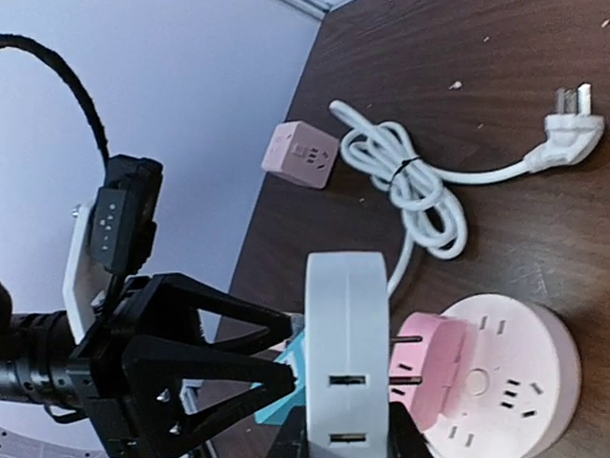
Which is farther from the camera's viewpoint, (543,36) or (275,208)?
(275,208)

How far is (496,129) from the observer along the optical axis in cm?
27.3

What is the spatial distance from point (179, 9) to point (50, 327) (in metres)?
0.559

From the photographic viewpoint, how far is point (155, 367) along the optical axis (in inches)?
6.64

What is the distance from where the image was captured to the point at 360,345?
0.078 metres

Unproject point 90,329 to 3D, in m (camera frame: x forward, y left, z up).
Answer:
(0.185, 0.107, -0.051)

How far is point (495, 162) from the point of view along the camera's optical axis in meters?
0.269

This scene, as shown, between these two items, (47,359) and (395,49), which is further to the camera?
(395,49)

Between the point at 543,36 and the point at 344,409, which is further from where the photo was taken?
the point at 543,36

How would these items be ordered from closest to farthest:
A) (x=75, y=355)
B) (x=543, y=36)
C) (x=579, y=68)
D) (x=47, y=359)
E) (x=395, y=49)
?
(x=75, y=355) → (x=47, y=359) → (x=579, y=68) → (x=543, y=36) → (x=395, y=49)

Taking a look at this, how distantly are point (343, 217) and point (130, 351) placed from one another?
285 millimetres

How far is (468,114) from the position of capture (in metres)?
0.302

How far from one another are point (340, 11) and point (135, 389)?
587 mm

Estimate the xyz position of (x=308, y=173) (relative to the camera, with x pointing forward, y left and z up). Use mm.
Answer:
(455, -4, 61)

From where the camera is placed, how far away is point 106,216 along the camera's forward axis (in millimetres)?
176

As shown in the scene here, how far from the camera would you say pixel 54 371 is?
190 mm

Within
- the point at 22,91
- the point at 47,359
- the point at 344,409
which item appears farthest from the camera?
the point at 22,91

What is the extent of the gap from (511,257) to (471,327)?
0.056 m

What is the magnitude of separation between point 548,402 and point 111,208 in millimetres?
224

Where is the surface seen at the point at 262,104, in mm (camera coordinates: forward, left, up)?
(666, 73, 204)

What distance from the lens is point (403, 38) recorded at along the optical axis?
1.346ft

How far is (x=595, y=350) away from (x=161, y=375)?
0.704ft

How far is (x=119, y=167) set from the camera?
0.175 meters
